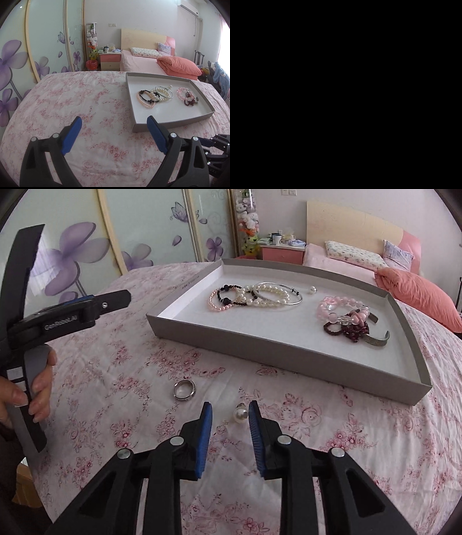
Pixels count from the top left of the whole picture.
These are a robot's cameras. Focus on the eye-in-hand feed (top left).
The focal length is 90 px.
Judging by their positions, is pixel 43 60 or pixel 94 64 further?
pixel 94 64

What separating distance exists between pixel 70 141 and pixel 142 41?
7.356 feet

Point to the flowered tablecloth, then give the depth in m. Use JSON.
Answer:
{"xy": [71, 100], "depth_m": 0.238}

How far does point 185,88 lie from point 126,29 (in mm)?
1973

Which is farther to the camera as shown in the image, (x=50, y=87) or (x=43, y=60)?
(x=43, y=60)

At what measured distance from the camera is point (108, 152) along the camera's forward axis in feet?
0.448

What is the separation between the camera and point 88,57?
6.723ft

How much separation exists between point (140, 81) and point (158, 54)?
165.8 cm

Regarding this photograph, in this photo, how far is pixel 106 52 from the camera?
173.8 centimetres

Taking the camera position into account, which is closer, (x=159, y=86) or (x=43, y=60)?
(x=159, y=86)

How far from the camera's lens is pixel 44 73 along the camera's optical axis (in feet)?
2.389

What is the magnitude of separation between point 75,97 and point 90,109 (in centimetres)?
6.8

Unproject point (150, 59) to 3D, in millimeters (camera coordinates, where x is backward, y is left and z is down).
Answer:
(-1479, -677, -639)

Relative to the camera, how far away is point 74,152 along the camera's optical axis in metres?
0.130

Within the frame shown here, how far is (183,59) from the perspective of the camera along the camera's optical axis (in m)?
1.029

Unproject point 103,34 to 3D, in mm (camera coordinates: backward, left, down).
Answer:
(-1735, 269, -1398)

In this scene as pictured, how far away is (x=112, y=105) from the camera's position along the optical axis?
0.752ft

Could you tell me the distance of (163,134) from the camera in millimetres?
70
